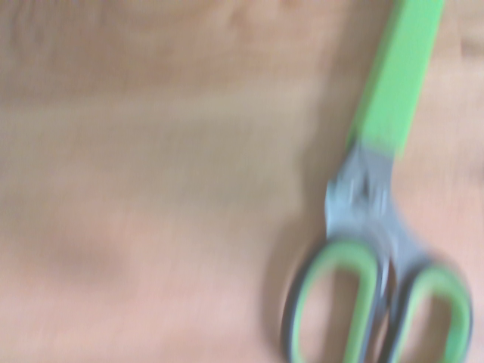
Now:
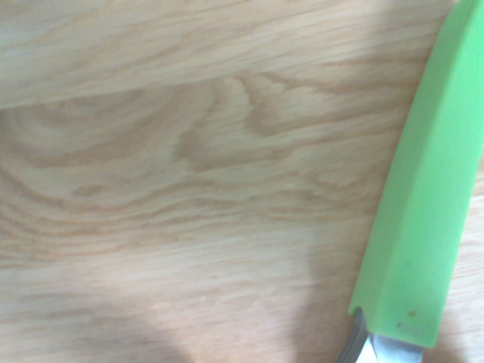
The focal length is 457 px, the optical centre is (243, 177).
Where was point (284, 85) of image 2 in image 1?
out of view
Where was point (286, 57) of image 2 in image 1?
out of view
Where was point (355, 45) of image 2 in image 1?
out of view
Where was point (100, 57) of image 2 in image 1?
out of view
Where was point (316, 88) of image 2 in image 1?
out of view
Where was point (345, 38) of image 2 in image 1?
out of view
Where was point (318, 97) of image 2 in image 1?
out of view
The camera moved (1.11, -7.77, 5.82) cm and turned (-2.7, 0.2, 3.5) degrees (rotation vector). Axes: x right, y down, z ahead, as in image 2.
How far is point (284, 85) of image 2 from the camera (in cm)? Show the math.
Match in image 1: out of view, so can't triangulate
Depth by eye ≈ 16.2 cm
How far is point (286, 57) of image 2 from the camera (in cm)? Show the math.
Match in image 1: out of view, so can't triangulate
Depth by eye ≈ 16.3 cm
